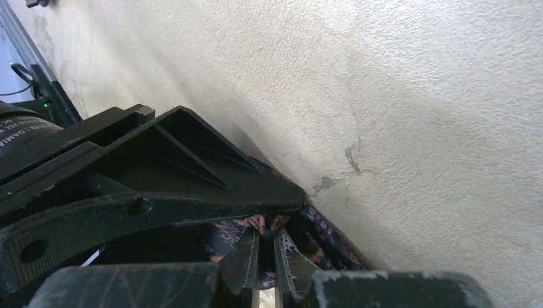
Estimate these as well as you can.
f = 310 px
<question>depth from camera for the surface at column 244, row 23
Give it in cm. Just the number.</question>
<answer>15.8</answer>
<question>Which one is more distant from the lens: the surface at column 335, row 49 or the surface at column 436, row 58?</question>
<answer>surface at column 335, row 49</answer>
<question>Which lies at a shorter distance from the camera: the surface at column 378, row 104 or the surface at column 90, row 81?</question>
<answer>surface at column 378, row 104</answer>
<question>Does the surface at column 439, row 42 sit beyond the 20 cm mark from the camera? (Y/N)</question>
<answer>N</answer>
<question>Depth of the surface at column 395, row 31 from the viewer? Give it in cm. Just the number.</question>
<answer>10.8</answer>
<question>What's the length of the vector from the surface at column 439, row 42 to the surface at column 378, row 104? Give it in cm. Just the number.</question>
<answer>3.0</answer>
